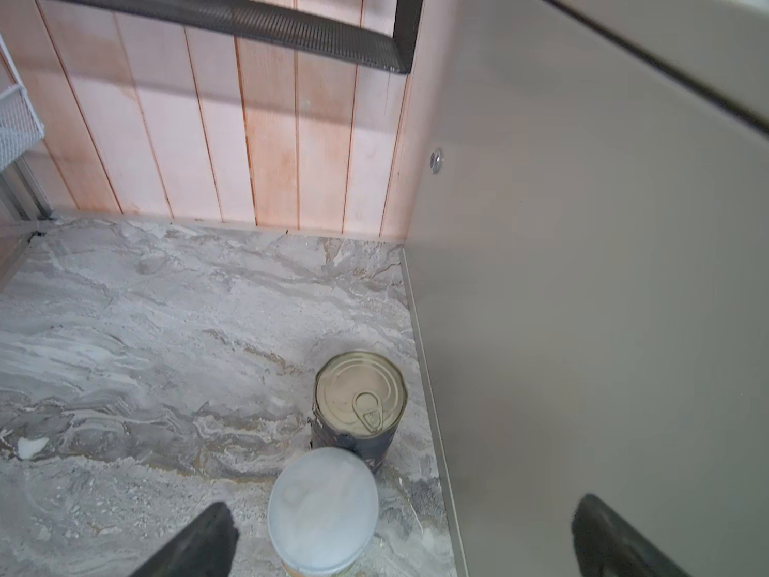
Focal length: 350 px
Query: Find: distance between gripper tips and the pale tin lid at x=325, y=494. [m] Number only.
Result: 0.169
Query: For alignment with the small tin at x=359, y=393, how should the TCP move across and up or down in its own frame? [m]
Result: left: 0.031; down: 0.082
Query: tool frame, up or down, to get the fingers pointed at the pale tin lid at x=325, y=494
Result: down
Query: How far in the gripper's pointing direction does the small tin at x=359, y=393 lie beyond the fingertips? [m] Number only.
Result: 0.158
